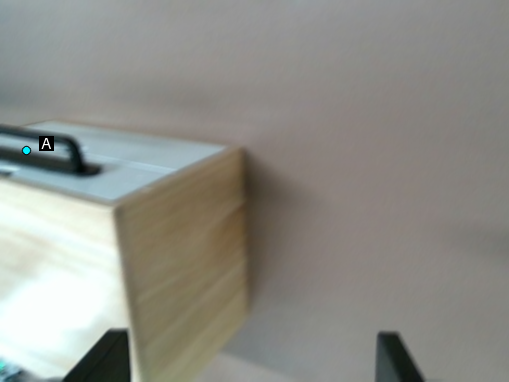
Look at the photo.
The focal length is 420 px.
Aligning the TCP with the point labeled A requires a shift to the left.
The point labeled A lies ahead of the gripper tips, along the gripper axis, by 325 millimetres.
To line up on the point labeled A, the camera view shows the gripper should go up.
